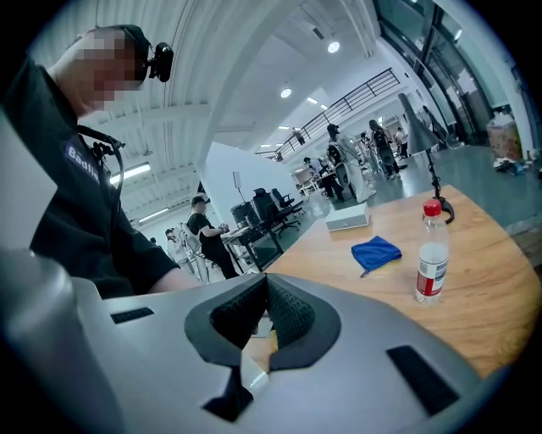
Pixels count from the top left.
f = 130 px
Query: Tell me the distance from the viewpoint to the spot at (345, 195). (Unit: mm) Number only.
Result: 2857
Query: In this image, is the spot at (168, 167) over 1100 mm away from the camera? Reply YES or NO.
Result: YES
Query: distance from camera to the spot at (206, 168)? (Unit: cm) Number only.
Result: 289.0
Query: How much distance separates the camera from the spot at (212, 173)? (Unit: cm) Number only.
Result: 296.8
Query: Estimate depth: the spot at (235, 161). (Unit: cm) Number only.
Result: 336.3
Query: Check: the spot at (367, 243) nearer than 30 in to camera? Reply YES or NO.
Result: YES
